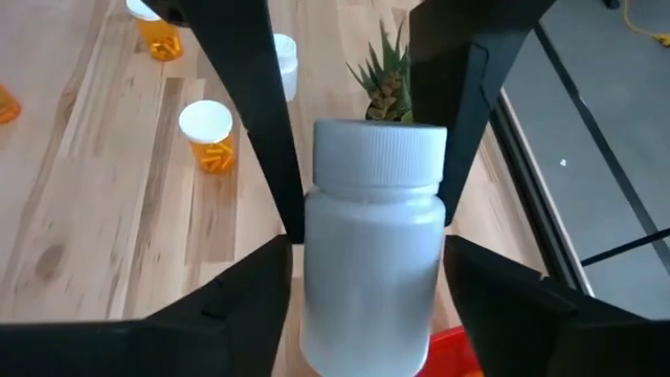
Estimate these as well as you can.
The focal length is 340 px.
**Which way along the left-right axis of the frame is the potted plant at <382, 78> from the hand?**
Right

**How does the all-white bottle at <373, 205> compare with the potted plant at <382, 78> in distance from the camera? Answer closer or farther.**
Closer

**In this gripper-camera shot, is the round white cap at <205, 118> positioned within 4 inches of the fingertips, measured point to point?**
No

**For moving the all-white bottle at <373, 205> to the potted plant at <382, 78>, state the direction in the image: up or down.**
Up

**which direction does the round white cap at <205, 118> need to be dragged to reach the all-white bottle at <373, 205>, right or left?**
Right

